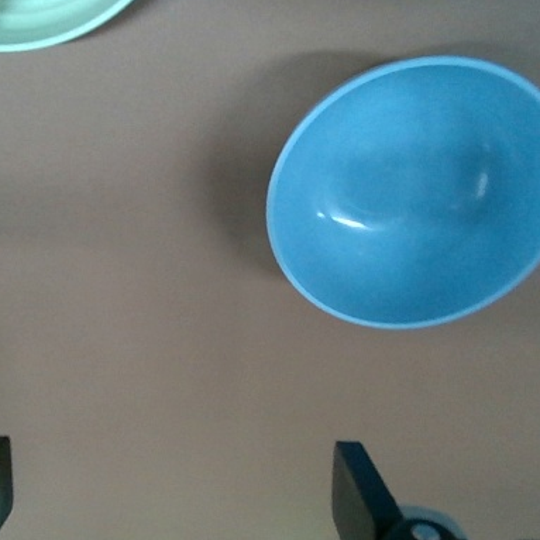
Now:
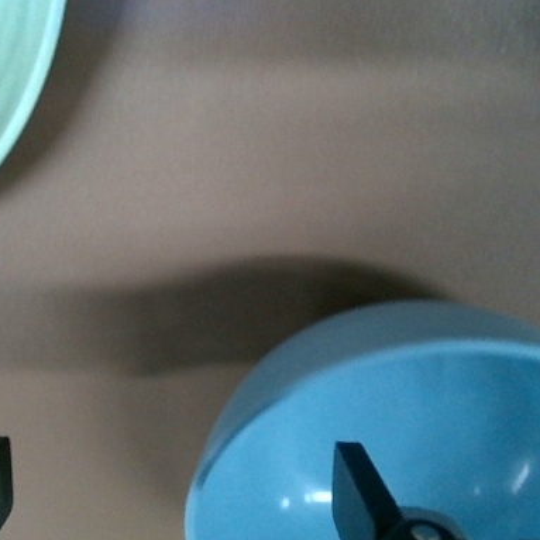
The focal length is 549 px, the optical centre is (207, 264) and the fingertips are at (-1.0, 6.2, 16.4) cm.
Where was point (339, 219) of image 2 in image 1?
[362, 20]
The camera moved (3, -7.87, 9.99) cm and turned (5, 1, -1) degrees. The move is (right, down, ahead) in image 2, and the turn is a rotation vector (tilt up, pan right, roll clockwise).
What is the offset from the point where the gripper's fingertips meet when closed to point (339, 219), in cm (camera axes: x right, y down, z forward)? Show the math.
In image 1: (362, 20)
Lens distortion: small
Corrected for the turn = (362, 20) rotated by (-5, -1, 1) degrees = (350, 79)
Disparity in y = 79 - 219 = -140 px
Pixels from centre = 79 - 264 = -185 px
Depth = (focal length × move down - pixels from centre × move ahead) / disparity = (549 × (-7.87) - (-185) × 9.99) / (-140) = (-4320.63 - (-1848.15)) / (-140) = -2472.48 / (-140) = 17.7 cm
Right of the camera = (x - centre x) × depth / focal length = (339 - 207) × 17.7 / 549 = 4.3 cm
Down from the camera = (y - centre y) × depth / focal length = (219 - 264) × 17.7 / 549 = -1.5 cm
From the fingertips = (right, down, depth) - fingertips = (4.3, -1.5, 17.7) - (-1.0, 6.2, 16.4) = (5.3, -7.7, 1.3) cm
Between the fingers? no
